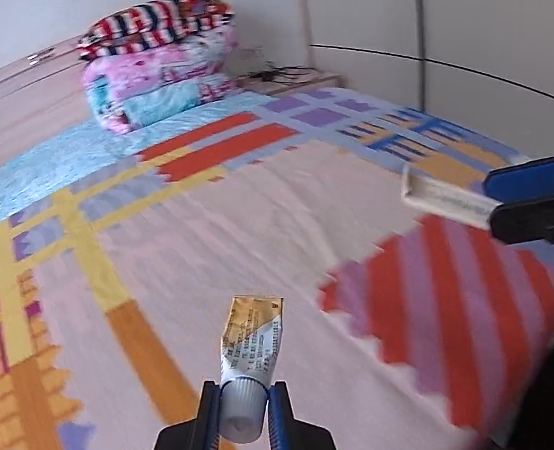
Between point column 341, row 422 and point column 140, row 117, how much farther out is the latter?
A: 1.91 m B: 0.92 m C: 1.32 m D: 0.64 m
C: 1.32 m
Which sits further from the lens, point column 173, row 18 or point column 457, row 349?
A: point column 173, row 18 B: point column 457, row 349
A: point column 173, row 18
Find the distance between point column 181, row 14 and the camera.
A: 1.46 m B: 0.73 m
A: 1.46 m
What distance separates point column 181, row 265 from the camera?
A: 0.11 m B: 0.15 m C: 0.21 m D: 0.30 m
D: 0.30 m
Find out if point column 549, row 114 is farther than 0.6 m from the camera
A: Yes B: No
A: Yes
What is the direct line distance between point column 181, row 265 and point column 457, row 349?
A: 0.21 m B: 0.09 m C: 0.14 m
A: 0.21 m
